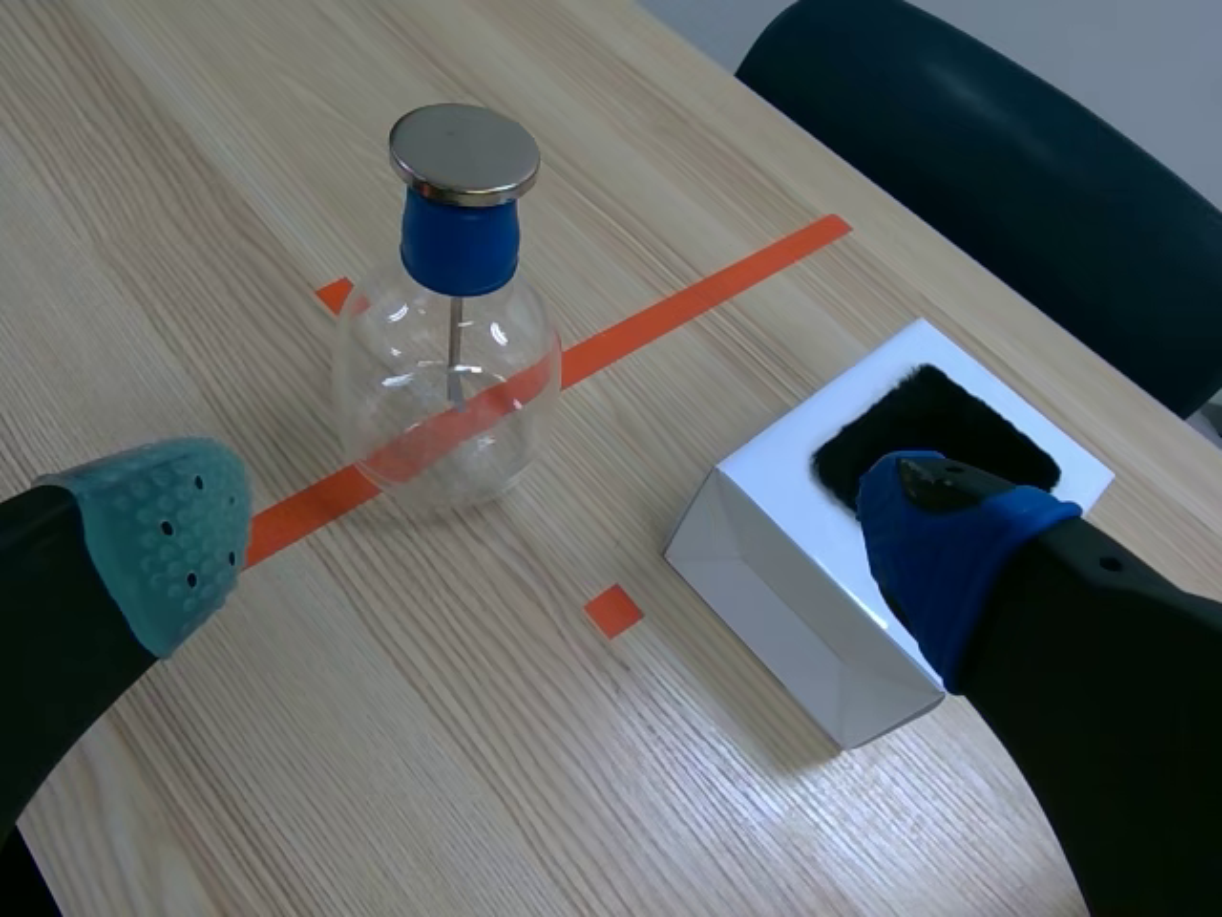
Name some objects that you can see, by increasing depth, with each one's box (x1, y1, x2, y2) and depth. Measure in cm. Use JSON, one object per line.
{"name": "clear glass jar", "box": [332, 260, 559, 510], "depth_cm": 28.6}
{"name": "white box", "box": [664, 321, 1113, 749], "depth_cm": 28.7}
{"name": "dark green chair", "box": [737, 0, 1222, 416], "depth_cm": 54.7}

